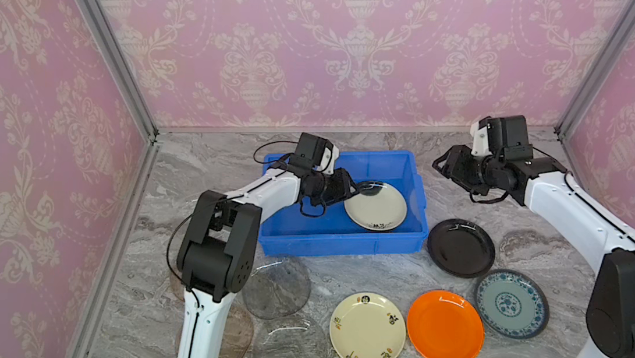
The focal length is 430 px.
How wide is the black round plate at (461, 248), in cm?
14.7
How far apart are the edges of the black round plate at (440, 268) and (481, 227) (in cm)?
13.8
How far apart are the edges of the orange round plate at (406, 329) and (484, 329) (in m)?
0.15
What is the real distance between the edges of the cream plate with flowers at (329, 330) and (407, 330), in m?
0.16
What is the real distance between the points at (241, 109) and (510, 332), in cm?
86.2
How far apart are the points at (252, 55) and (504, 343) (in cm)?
86.4
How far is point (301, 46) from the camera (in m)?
1.06
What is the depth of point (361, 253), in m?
0.99
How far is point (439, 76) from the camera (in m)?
1.13
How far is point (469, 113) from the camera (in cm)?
122.9
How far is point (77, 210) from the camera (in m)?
0.95
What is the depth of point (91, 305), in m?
0.97
